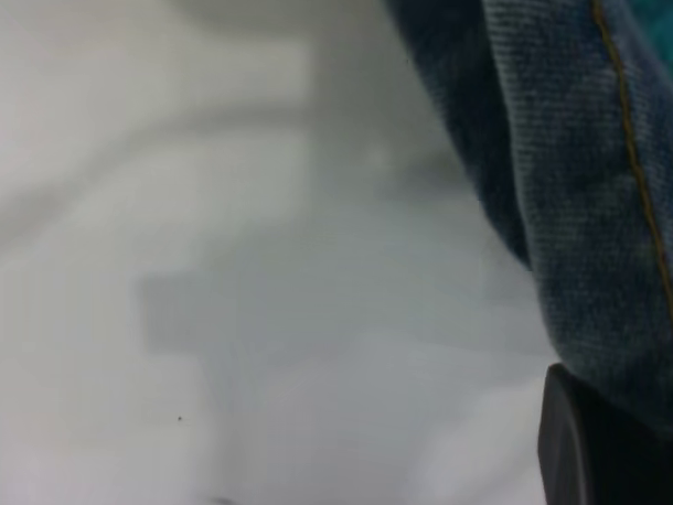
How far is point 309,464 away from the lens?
8.04 inches

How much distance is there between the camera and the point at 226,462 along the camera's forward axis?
0.202m

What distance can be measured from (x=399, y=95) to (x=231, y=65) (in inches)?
1.68

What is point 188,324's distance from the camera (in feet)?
0.618

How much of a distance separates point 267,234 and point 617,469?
113 mm

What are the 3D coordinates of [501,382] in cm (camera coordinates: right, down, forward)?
(4.9, 3.9, 20.1)

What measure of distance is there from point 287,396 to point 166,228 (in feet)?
0.197

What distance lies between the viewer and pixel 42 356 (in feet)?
0.618

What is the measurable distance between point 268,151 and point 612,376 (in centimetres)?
10.0

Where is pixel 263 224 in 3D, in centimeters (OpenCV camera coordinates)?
(-2.0, -0.8, 18.1)

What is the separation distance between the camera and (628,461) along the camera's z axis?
92 mm

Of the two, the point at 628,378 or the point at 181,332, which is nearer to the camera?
the point at 628,378

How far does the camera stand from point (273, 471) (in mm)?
204

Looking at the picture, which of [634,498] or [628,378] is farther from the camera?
[628,378]

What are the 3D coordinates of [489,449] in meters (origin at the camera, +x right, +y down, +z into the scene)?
(0.047, 0.061, 0.208)

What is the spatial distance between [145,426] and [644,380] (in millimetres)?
139

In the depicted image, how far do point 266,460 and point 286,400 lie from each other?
0.021m

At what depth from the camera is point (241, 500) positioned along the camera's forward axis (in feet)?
0.676

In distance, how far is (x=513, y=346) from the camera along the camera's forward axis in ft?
0.648

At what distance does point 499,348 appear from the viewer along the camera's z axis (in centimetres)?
19.7

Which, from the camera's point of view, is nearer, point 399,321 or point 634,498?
point 634,498

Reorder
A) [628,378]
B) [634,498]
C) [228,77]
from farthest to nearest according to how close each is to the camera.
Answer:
[228,77], [628,378], [634,498]

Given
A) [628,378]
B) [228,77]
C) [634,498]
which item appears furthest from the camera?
[228,77]
